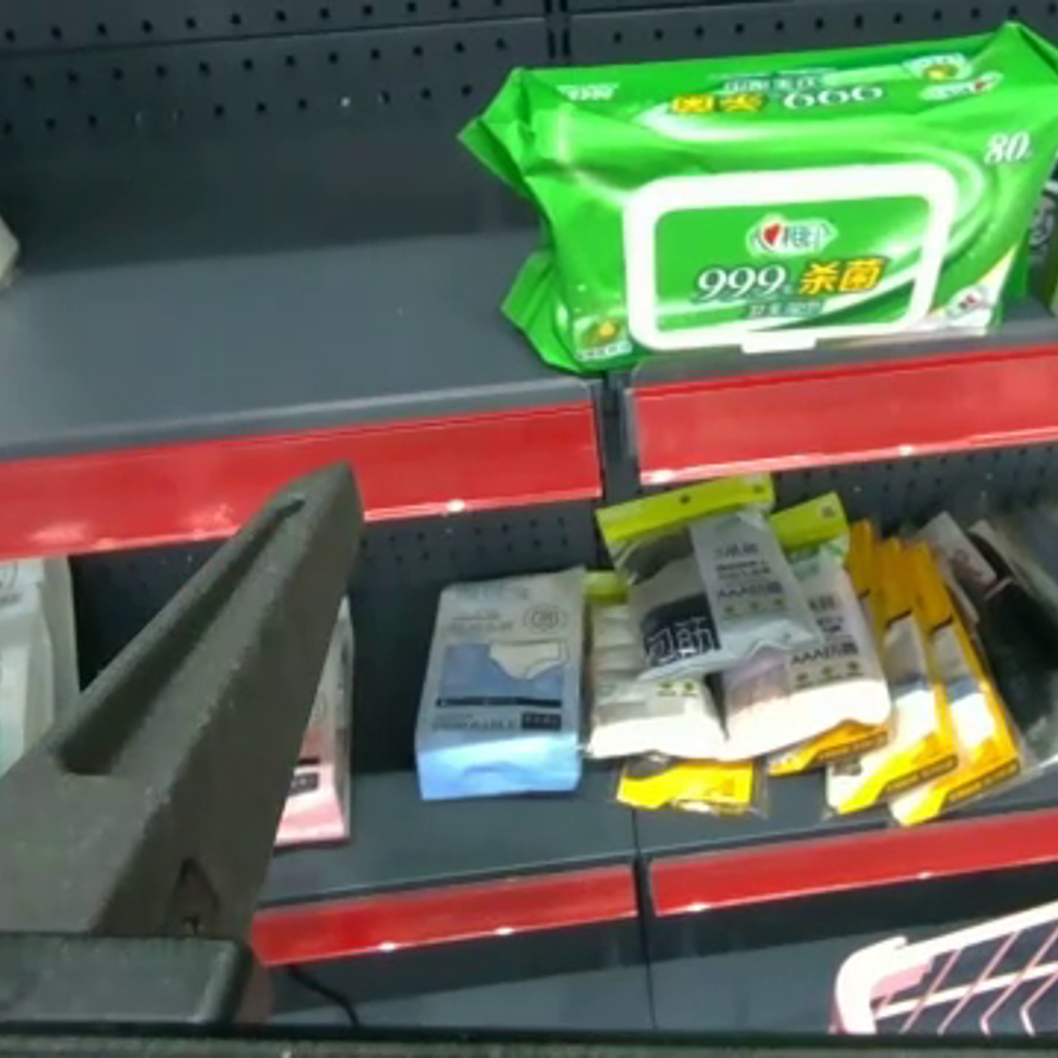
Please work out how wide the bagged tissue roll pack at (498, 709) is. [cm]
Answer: 12.1
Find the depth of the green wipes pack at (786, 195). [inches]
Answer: 13.4
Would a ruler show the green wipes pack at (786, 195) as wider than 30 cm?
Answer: no
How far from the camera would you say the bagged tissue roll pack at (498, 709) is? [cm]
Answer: 75.9
